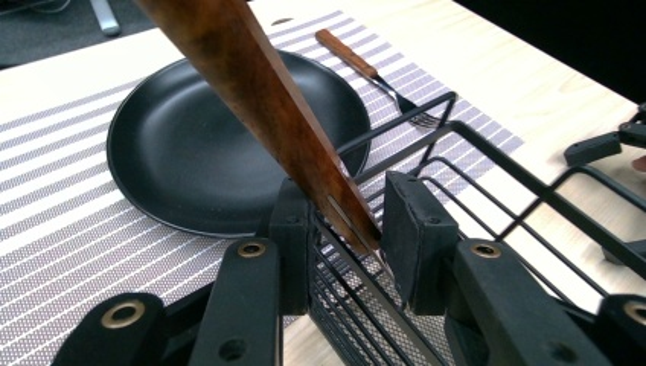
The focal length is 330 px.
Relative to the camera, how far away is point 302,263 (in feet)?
0.250

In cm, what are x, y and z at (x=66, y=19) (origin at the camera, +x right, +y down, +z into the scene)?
(-110.6, -70.7, 141.3)

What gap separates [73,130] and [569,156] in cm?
44.1

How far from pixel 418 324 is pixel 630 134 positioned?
0.239 meters

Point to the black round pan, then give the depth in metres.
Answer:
(189, 144), 0.280 metres

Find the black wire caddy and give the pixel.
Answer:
(488, 189)

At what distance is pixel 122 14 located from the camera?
1.453 meters

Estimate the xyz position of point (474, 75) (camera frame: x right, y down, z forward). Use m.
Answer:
(0.173, -0.123, 0.377)

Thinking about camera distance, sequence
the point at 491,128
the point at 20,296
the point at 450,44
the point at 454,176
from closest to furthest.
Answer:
the point at 20,296, the point at 454,176, the point at 491,128, the point at 450,44

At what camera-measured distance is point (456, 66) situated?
385mm

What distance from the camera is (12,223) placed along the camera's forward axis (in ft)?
0.776

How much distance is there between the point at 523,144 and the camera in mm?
321

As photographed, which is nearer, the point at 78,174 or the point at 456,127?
the point at 456,127

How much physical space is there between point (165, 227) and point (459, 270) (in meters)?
0.226

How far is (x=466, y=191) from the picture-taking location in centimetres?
28.3

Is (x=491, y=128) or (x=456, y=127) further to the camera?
(x=491, y=128)

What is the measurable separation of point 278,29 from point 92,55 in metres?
0.206

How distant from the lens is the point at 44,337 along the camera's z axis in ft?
0.644

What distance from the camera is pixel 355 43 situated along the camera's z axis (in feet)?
1.296
